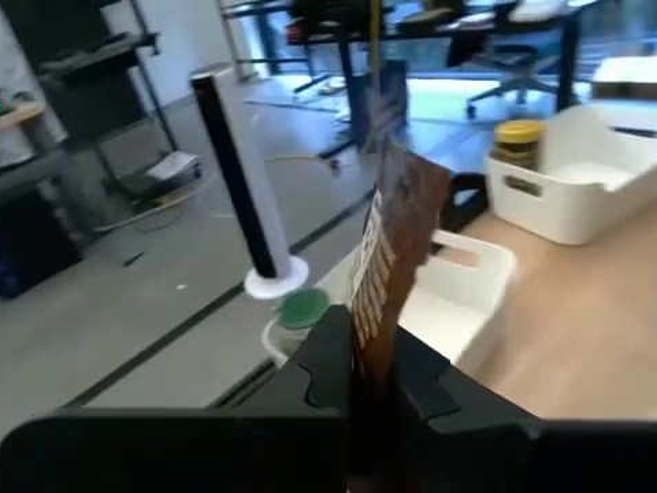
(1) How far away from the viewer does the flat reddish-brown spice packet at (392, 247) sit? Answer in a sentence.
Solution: The flat reddish-brown spice packet at (392, 247) appears at a camera distance of 3.3in.
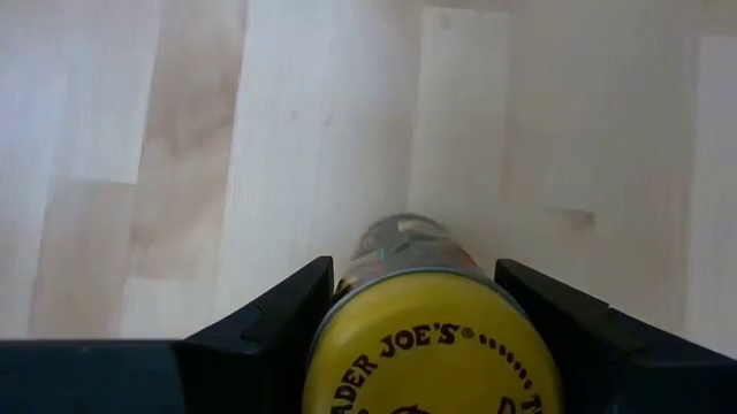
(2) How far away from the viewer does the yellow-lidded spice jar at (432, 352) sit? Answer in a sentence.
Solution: The yellow-lidded spice jar at (432, 352) appears at a camera distance of 2.6in.
